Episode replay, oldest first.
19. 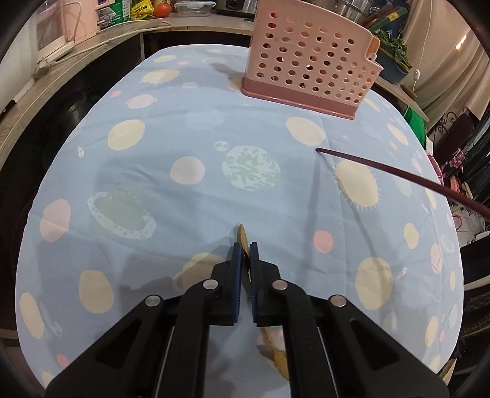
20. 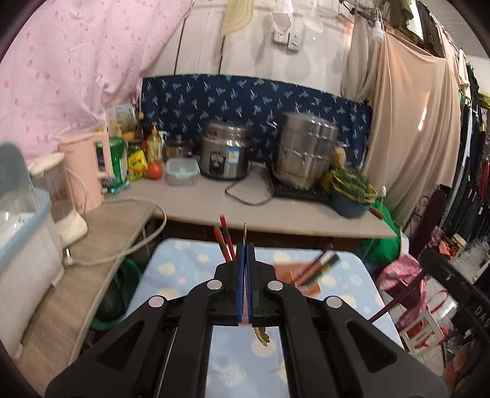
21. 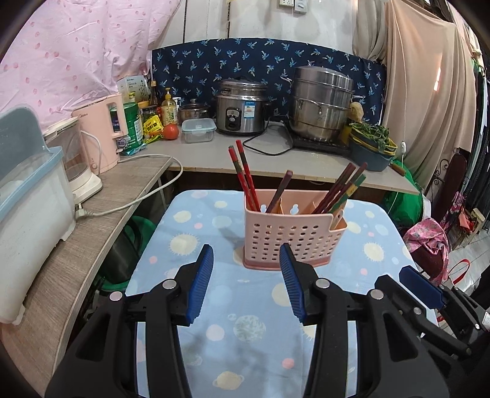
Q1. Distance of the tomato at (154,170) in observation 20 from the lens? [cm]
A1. 76.5cm

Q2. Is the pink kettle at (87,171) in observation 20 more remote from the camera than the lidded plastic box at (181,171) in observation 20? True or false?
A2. False

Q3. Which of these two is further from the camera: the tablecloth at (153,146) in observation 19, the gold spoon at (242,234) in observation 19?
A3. The tablecloth

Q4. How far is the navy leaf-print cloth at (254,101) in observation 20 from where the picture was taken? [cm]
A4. 94.2cm

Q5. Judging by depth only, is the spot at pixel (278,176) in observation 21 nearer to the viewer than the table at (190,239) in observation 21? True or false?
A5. False

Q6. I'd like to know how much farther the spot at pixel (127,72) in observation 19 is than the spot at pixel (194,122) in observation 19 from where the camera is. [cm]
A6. 19.8cm

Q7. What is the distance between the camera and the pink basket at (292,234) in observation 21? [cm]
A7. 29.0cm

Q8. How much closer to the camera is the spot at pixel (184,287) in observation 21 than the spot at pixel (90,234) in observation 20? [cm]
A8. 31.0cm

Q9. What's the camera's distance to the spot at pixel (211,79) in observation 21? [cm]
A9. 92.0cm

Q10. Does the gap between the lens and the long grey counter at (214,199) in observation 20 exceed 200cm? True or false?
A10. False

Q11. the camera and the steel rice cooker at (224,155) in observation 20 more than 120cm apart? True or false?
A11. False

